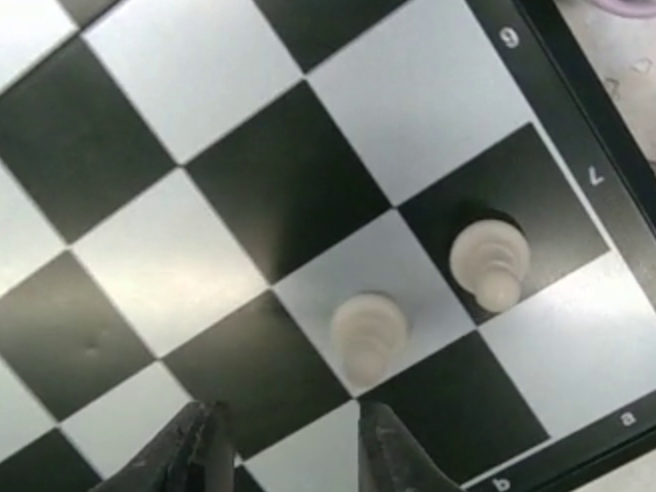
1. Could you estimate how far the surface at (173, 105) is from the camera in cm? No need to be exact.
I'd say 18 cm.
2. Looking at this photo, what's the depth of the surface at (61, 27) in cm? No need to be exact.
About 17 cm.
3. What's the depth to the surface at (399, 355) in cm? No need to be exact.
Its depth is about 19 cm.
